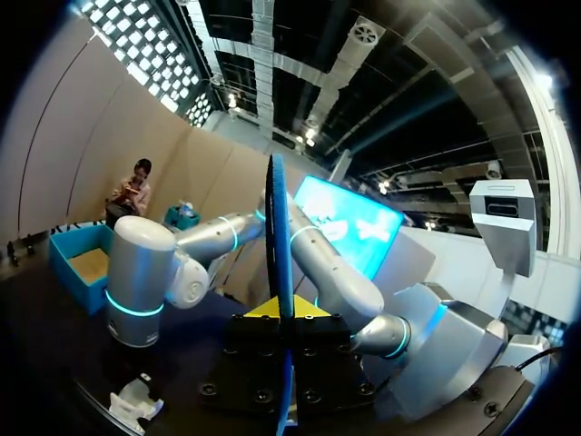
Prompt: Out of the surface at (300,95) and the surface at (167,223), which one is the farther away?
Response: The surface at (300,95)

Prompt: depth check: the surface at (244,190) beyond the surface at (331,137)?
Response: No

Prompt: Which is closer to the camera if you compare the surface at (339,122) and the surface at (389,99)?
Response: The surface at (389,99)

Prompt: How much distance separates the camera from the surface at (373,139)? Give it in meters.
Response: Roughly 4.89 meters

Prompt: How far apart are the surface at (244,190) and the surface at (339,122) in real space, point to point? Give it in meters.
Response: Roughly 4.79 meters

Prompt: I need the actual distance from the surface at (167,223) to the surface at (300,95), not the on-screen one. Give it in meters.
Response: Roughly 5.37 meters

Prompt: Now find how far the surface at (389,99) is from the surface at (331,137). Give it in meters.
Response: Roughly 3.16 meters

